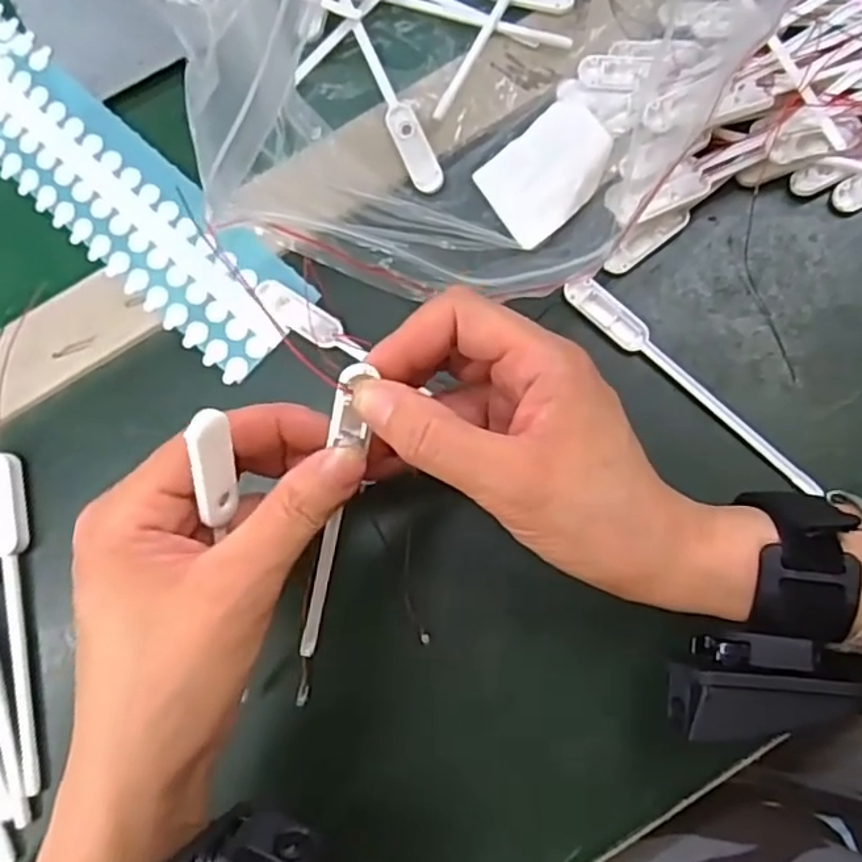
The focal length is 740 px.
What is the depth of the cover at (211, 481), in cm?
24.2
